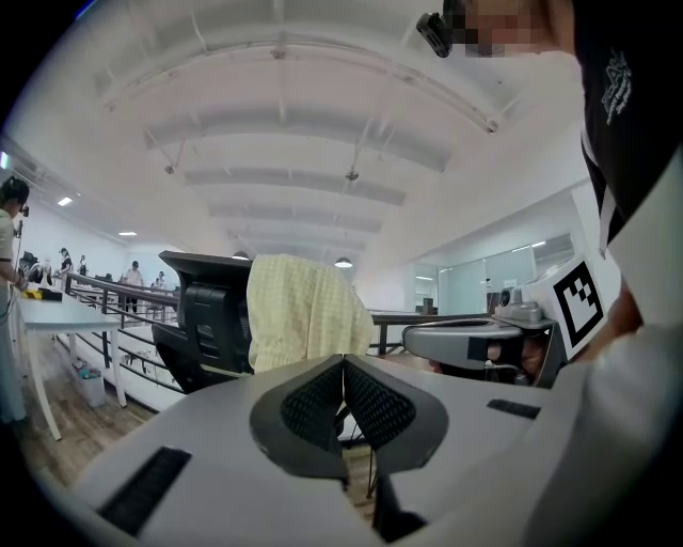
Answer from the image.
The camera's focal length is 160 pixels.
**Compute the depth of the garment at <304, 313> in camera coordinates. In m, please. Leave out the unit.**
0.15

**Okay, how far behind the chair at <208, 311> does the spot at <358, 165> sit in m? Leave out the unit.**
2.49

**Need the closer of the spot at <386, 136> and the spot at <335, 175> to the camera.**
spot at <386, 136>

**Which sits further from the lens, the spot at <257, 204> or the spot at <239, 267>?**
spot at <257, 204>

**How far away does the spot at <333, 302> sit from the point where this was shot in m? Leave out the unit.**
0.16

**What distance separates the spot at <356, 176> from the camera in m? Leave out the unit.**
2.11

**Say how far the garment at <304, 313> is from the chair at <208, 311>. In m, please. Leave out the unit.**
0.12

